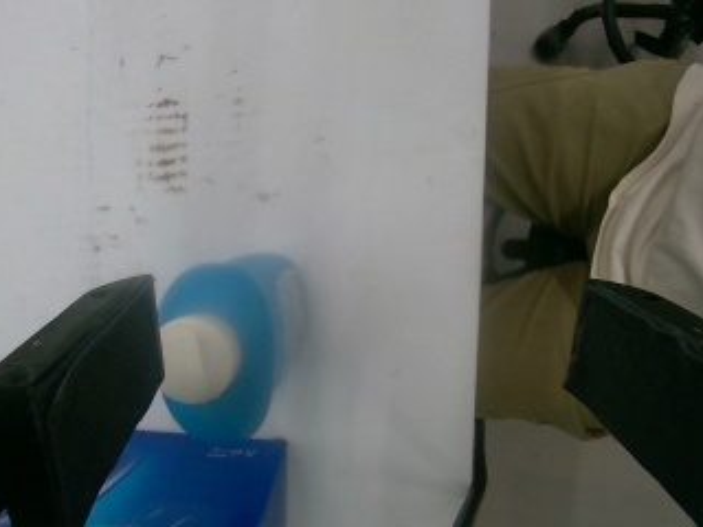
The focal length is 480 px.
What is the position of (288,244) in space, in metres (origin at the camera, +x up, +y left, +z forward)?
(0.014, 0.048, 0.359)

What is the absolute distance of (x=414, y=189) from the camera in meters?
0.359

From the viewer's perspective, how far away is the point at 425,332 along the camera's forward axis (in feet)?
1.188

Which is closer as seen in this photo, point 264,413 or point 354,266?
point 264,413

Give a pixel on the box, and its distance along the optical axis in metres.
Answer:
(190, 484), 0.292 metres

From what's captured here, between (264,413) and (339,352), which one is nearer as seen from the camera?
(264,413)

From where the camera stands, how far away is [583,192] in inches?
19.55

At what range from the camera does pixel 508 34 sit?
0.997 metres

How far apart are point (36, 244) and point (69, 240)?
0.091 ft

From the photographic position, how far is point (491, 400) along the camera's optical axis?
20.41 inches

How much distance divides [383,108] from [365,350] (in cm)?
18.1

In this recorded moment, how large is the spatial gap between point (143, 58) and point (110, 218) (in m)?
0.126

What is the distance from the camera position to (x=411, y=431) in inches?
14.34

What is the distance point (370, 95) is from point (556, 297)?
0.302 metres

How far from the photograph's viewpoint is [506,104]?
0.479m

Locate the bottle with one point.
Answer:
(229, 348)

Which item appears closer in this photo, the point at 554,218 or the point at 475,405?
the point at 475,405

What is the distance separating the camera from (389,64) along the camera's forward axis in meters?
0.356

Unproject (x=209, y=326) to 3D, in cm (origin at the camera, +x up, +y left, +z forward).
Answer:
(-2.3, 5.2, 17.0)
